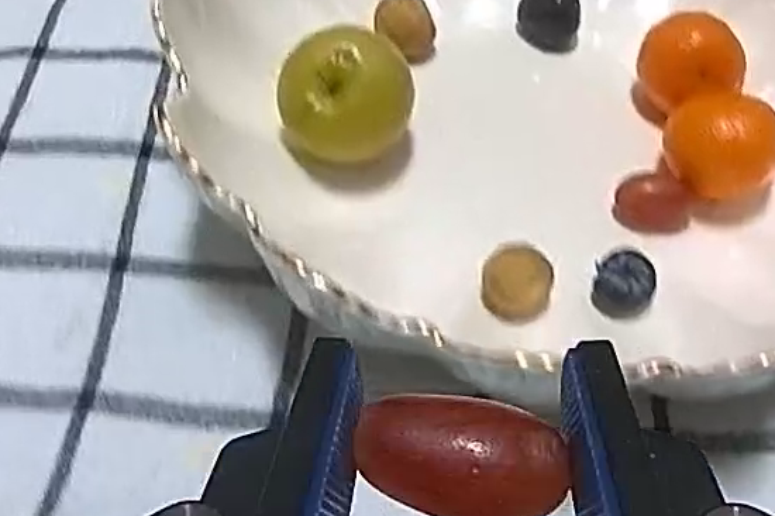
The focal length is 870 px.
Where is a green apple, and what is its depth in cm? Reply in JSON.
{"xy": [344, 96], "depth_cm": 28.8}
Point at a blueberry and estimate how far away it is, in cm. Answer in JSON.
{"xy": [623, 279], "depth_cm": 27.9}
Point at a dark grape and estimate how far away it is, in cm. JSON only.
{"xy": [550, 13], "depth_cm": 36.5}
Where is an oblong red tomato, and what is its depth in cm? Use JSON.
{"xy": [462, 460], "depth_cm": 10.7}
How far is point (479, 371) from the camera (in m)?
0.21
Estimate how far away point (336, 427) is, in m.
0.10
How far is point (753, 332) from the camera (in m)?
0.27
